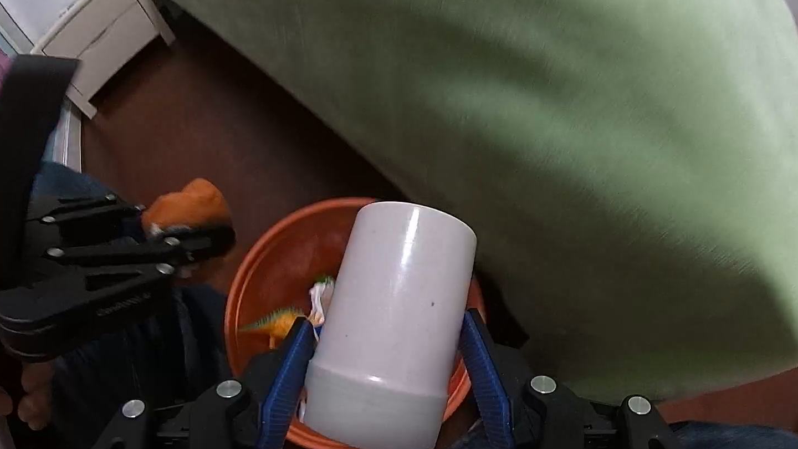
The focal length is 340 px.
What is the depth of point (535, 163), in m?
0.15
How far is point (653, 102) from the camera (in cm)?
9.3
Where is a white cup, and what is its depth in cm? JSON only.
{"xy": [382, 365], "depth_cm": 9.2}
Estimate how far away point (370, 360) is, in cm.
9.2
